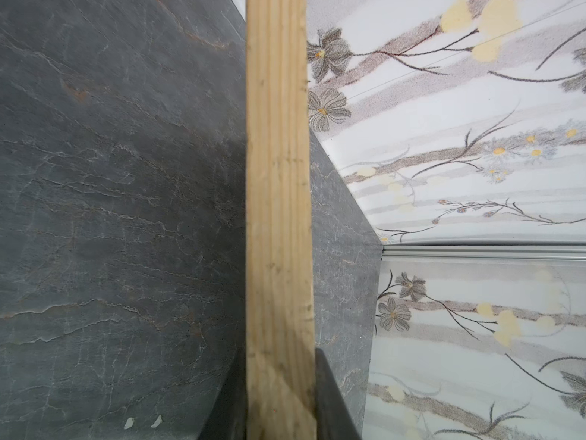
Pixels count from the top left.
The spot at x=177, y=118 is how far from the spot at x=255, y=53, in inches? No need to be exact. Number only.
10

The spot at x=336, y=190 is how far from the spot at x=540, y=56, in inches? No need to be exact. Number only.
15

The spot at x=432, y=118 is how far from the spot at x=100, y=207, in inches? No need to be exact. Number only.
22

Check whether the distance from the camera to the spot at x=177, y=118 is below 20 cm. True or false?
false

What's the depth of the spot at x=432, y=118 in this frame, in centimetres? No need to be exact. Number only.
50

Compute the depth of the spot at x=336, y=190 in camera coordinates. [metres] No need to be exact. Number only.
0.62

